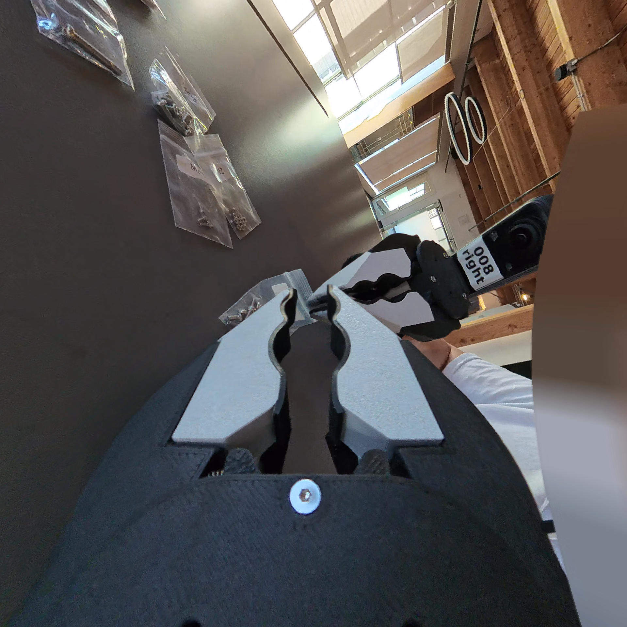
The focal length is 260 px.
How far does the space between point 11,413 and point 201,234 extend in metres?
0.105

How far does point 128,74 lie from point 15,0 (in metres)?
0.040

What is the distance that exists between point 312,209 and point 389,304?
0.198 meters

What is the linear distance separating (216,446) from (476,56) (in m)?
7.192

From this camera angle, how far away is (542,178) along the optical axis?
14.870ft

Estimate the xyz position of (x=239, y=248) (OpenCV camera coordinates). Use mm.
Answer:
(-48, -43, 172)

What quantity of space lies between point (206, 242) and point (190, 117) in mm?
81

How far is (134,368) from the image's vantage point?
9.4 centimetres

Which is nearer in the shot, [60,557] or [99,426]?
[60,557]

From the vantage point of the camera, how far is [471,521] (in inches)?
1.84

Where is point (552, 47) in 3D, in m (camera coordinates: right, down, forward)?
(3.038, -3.374, 3.341)

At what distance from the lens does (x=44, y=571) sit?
0.063 meters

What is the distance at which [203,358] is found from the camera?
88mm

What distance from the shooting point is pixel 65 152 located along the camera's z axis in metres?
0.097

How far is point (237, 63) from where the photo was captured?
267 millimetres

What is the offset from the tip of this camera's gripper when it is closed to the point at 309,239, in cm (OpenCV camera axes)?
(-0.3, -6.5, 13.2)

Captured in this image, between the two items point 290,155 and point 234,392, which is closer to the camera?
point 234,392

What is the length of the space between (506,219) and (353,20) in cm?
531.2

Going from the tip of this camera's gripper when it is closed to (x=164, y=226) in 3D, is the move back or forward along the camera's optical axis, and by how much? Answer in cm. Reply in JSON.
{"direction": "back", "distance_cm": 2.8}

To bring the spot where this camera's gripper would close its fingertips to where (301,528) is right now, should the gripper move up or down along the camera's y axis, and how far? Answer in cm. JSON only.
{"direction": "down", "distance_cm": 5.2}

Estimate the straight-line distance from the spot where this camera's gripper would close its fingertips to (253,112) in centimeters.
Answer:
22.3

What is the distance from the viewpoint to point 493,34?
4.517 meters

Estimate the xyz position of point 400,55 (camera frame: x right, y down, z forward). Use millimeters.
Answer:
(1484, -4425, 4503)

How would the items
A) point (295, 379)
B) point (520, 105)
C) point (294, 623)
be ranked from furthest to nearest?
point (520, 105) > point (295, 379) > point (294, 623)

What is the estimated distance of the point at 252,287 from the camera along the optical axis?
6.73 inches

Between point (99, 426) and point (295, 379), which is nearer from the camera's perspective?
point (99, 426)

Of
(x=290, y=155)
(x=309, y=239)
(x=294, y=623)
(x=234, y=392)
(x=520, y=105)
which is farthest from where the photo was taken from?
(x=520, y=105)
